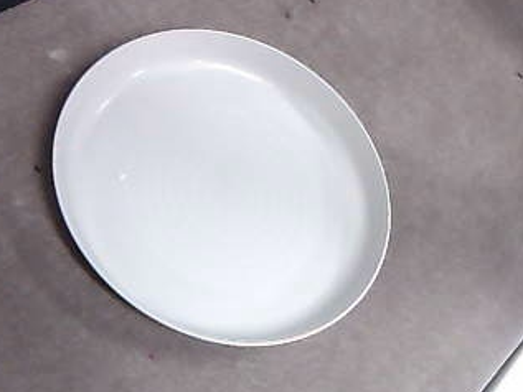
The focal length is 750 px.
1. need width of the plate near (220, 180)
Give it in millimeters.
Best guess: 188 millimeters.
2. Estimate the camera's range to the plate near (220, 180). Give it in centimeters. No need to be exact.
That's 42 centimeters.
